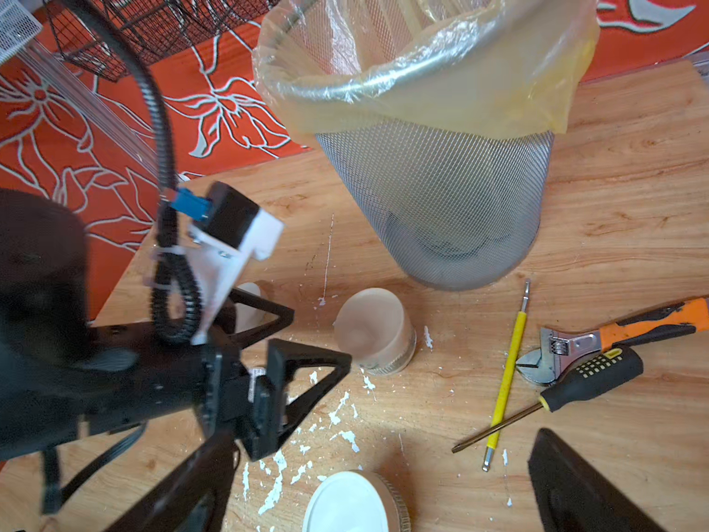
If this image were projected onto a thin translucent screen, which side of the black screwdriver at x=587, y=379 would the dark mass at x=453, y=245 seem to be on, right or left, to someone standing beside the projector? left
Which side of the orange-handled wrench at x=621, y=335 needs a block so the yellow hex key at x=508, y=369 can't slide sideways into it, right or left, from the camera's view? left
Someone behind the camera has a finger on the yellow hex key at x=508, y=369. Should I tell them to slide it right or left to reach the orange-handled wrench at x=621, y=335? right
